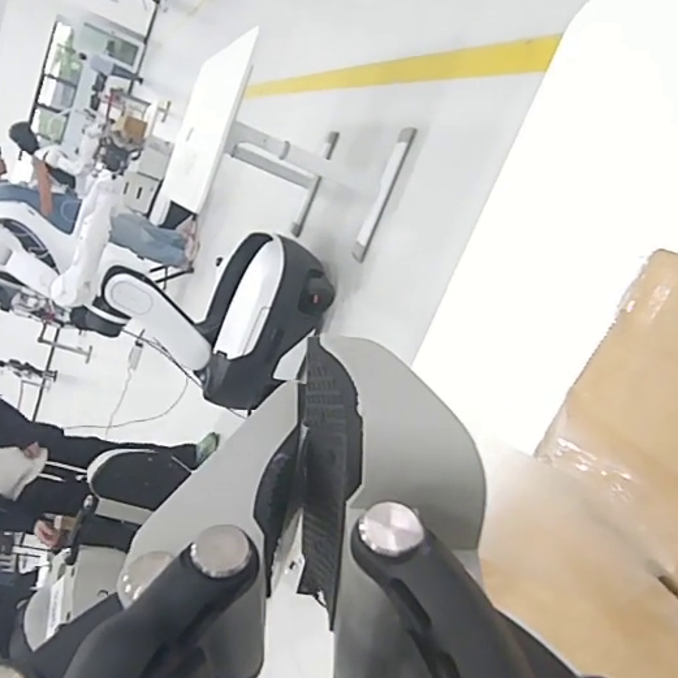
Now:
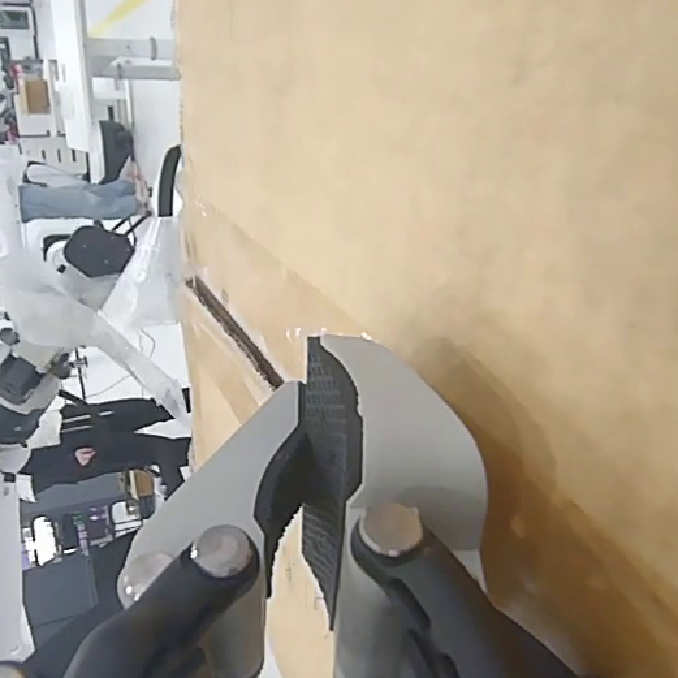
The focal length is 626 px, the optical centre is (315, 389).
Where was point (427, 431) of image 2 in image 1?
moved
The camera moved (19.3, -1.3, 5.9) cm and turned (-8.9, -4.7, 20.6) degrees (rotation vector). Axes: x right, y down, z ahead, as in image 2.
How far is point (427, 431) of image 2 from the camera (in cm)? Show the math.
In image 1: it moved, so can't triangulate
Estimated depth ~ 10.0 cm
